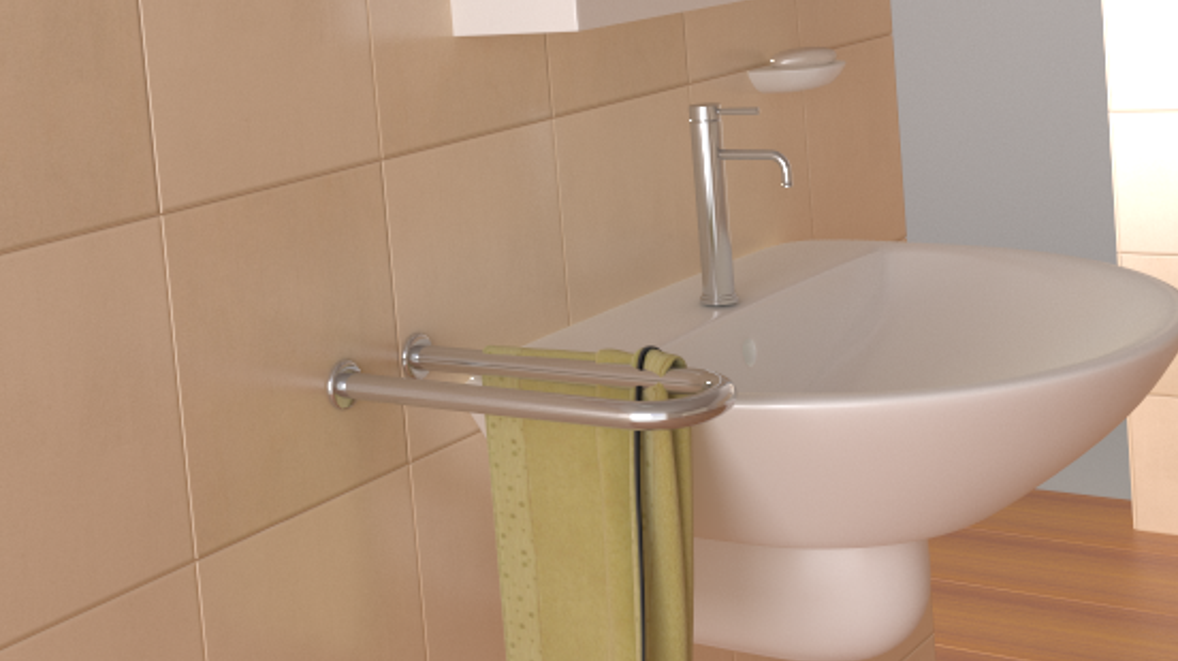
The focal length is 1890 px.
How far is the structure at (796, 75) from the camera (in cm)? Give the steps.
Opposite edges: (747, 74), (844, 68)
Physical size ≈ 11.0 cm
Size in pixels = √((844 - 747)² + (74 - 68)²) = 97 px
Depth = focal length × physical size / size in pixels = 1890 × 11.0 / 97 = 214.3 cm
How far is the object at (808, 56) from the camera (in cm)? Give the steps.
Opposite edges: (771, 61), (836, 54)
Physical size ≈ 7.5 cm
Size in pixels = √((836 - 771)² + (61 - 54)²) = 65 px
Depth = focal length × physical size / size in pixels = 1890 × 7.5 / 65 = 218.1 cm
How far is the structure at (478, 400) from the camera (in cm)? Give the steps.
Opposite edges: (336, 366), (733, 400)
Physical size ≈ 31.9 cm
Size in pixels = √((733 - 336)² + (400 - 366)²) = 398 px
Depth = focal length × physical size / size in pixels = 1890 × 31.9 / 398 = 151.5 cm
